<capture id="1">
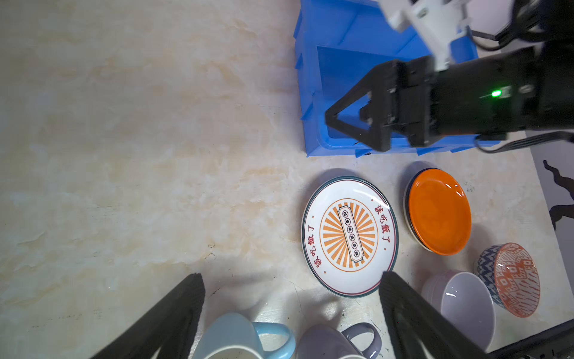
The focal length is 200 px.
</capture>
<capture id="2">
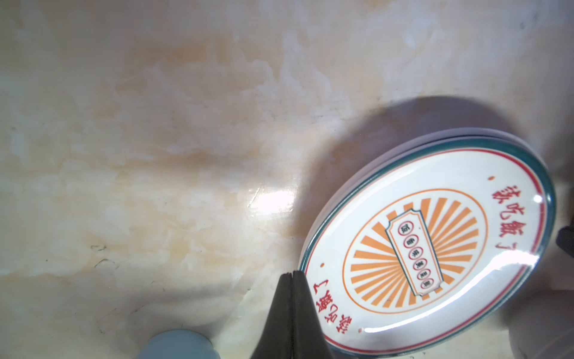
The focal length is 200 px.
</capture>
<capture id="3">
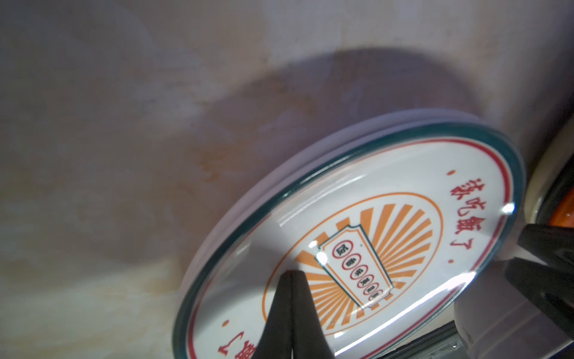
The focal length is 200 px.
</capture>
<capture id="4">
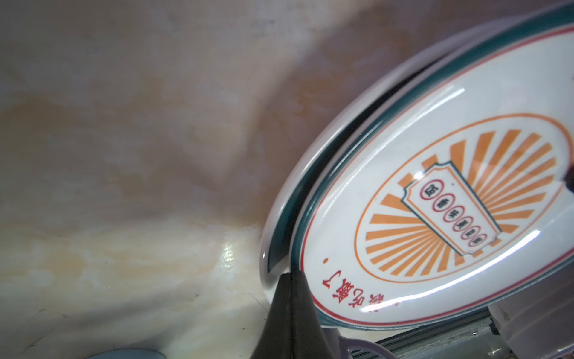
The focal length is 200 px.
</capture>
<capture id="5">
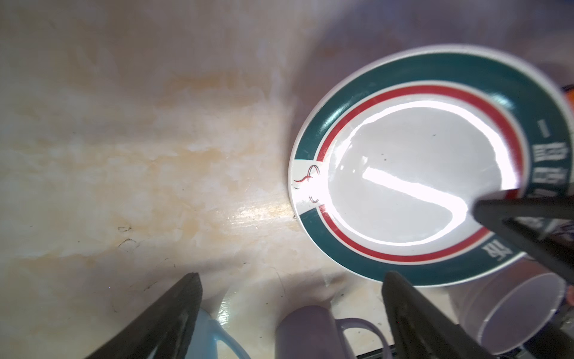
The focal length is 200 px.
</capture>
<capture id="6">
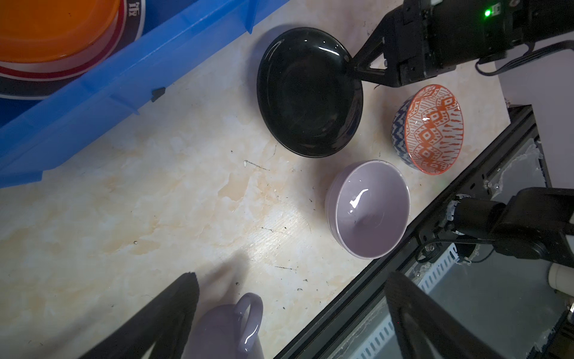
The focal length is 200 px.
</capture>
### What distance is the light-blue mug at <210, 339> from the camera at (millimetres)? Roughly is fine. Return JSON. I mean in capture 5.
{"estimate_mm": 179}

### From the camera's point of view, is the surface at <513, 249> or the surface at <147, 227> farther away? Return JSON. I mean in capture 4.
{"estimate": "surface at <513, 249>"}

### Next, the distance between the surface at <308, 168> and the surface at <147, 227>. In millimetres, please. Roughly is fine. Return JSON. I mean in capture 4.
{"estimate_mm": 74}

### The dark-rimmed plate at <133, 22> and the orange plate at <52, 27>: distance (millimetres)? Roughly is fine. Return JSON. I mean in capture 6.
{"estimate_mm": 58}

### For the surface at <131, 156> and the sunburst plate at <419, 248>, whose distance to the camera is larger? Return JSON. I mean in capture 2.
{"estimate": "sunburst plate at <419, 248>"}

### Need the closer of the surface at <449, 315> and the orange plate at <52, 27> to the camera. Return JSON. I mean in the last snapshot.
{"estimate": "surface at <449, 315>"}

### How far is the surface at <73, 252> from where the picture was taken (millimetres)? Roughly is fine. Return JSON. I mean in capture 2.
{"estimate_mm": 129}

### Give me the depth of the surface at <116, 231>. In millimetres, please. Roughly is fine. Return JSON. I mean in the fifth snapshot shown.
{"estimate_mm": 162}

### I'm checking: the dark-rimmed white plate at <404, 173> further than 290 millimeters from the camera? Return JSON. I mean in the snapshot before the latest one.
{"estimate": false}

